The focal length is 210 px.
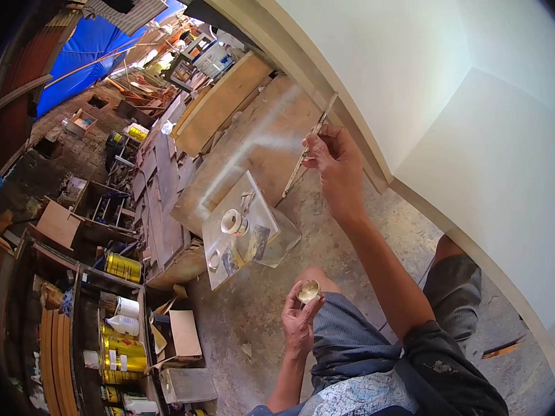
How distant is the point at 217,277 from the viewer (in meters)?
0.838

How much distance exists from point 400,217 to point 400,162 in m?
0.418

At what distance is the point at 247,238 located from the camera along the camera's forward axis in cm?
80.9

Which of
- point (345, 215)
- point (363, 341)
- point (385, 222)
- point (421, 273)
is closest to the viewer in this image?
point (345, 215)

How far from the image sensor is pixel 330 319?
19.47 inches

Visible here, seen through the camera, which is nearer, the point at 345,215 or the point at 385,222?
the point at 345,215

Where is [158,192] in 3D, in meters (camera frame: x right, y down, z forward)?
(-1.154, -0.155, 1.836)

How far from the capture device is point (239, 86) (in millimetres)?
1088

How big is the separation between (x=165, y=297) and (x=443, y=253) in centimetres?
202.1

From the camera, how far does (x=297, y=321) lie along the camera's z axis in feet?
1.269

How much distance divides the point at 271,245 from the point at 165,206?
119.3cm

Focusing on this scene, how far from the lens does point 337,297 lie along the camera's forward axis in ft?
1.801

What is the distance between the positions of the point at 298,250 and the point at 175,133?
992mm

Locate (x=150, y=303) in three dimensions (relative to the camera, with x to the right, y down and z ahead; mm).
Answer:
(-1244, 917, 1645)

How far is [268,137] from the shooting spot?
1.149 m

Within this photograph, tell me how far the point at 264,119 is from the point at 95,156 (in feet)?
13.446

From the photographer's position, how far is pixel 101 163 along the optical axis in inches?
113.18

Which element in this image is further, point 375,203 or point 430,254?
point 375,203

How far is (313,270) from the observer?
0.637 m

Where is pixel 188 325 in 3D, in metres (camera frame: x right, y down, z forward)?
(-0.646, 0.831, 1.255)

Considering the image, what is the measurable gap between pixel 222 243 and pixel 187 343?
90.9cm

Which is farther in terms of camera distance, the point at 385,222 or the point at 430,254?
the point at 385,222

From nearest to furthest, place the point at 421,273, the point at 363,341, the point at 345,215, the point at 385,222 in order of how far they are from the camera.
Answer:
the point at 345,215, the point at 363,341, the point at 421,273, the point at 385,222
